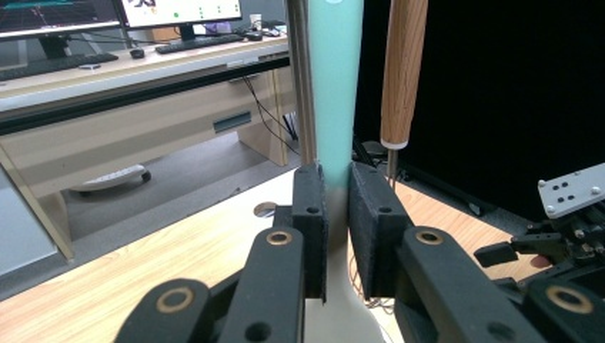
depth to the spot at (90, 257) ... 136.6 centimetres.
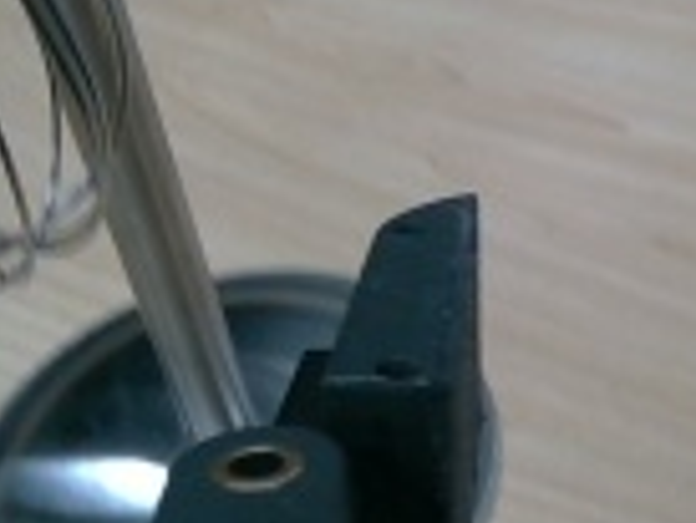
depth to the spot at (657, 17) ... 45.5 centimetres.
